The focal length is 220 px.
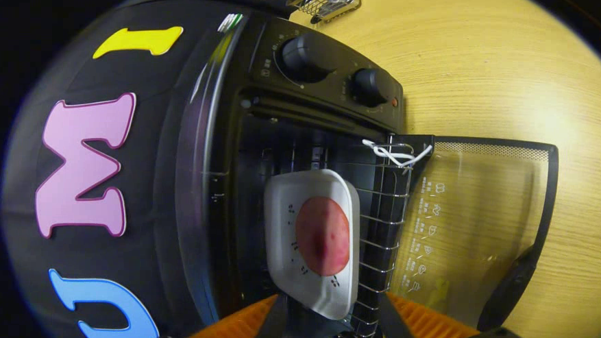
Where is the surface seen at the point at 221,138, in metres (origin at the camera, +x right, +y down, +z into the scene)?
(-0.042, -0.020, 0.114)

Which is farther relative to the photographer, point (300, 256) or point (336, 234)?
point (300, 256)

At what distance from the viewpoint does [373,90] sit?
0.16 meters

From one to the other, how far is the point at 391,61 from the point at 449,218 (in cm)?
22.8

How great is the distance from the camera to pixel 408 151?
164 millimetres

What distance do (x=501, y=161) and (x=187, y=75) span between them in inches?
26.99

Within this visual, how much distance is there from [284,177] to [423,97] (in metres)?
0.18

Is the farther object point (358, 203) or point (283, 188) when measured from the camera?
point (283, 188)

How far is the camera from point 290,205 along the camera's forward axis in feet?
0.77

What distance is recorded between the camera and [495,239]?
137mm

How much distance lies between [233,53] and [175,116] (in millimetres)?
484

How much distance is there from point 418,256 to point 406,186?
100 mm

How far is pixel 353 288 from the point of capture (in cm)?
15.9

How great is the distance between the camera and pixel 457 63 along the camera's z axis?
0.577 ft

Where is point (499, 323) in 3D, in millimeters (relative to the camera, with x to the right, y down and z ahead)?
(155, 132, 79)

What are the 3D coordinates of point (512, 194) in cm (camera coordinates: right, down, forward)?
(18.5, 1.4, 13.2)

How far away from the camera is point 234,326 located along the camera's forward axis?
88 mm

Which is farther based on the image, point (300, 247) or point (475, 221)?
point (300, 247)

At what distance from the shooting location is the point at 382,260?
179mm

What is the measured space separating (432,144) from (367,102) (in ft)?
0.22

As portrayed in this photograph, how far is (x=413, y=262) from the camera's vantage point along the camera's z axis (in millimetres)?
198
